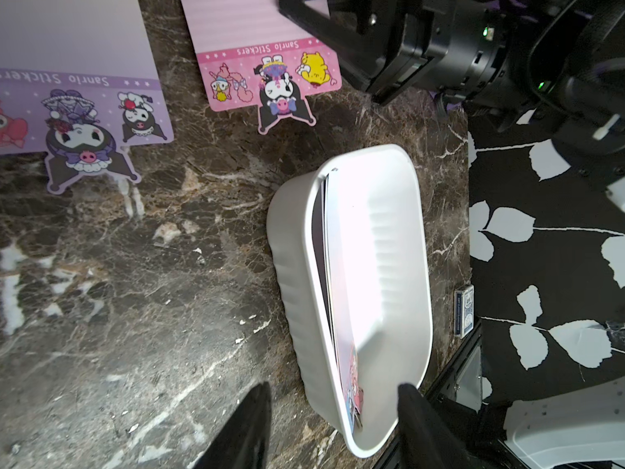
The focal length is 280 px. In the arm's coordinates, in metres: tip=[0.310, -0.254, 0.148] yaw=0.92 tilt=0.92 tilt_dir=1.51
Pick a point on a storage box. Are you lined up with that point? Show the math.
Storage box: pixel (294, 272)
Spot straight below the gripper: (181, 319)
Gap right in the image ≈ 0.062 m
Gap up in the image ≈ 0.027 m
Image right, in the arm's axes = (cos(yaw), sin(yaw)) = (cos(0.92), sin(0.92)) = (0.606, 0.796)
Image up, in the arm's axes = (-sin(yaw), cos(yaw)) = (-0.796, 0.606)
Move = gap right * image right + gap up * image up = 0.062 * (0.606, 0.796) + 0.027 * (-0.796, 0.606) = (0.016, 0.066) m
New position = tip + move = (0.310, -0.254) + (0.016, 0.066) = (0.326, -0.188) m
Distance to move = sqrt(0.016^2 + 0.066^2) = 0.068 m
Lined up (within 0.02 m)? 0.068 >= 0.02, so no
